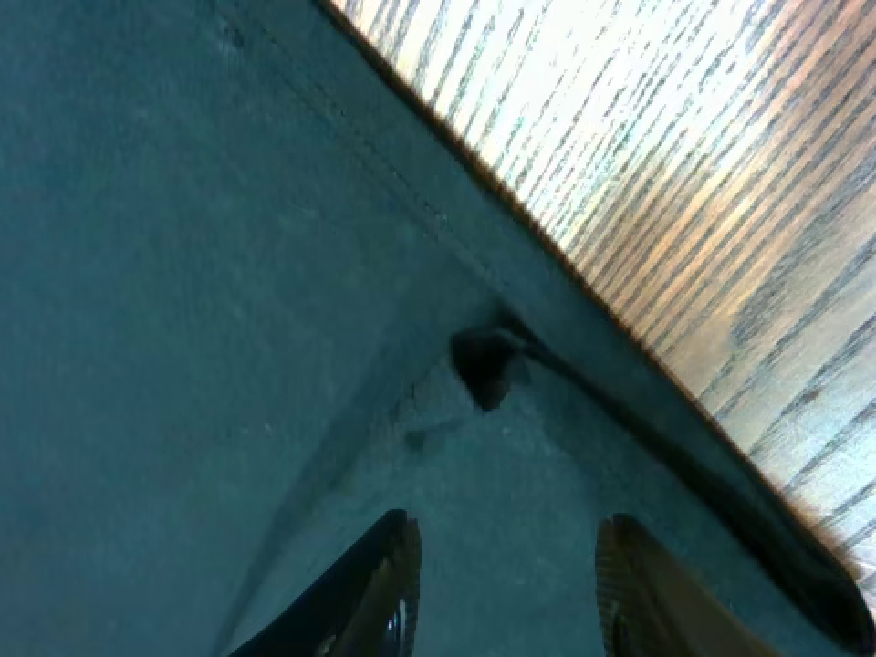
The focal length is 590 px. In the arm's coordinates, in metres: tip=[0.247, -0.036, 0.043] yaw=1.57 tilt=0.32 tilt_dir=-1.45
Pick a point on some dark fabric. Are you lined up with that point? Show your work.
Dark fabric: at (221, 245)
Where the gripper would land: (575, 382)
Gap right in the image ≈ -0.098 m
Gap up in the image ≈ 0.021 m
Image right, in the arm's axes = (cos(yaw), sin(yaw)) = (cos(1.57), sin(1.57)) = (0.001, 1.000)
Image up, in the arm's axes = (-sin(yaw), cos(yaw)) = (-1.000, 0.001)
Move = gap right · image right + gap up · image up = -0.098 · (0.001, 1.000) + 0.021 · (-1.000, 0.001) = (-0.021, -0.098) m
Goal = tip + move = (0.247, -0.036) + (-0.021, -0.098) = (0.226, -0.134) m
Length of the move = √((-0.021)² + (-0.098)²) = 0.100 m
Lined up (within 0.02 m)? 0.100 ≥ 0.02, so no
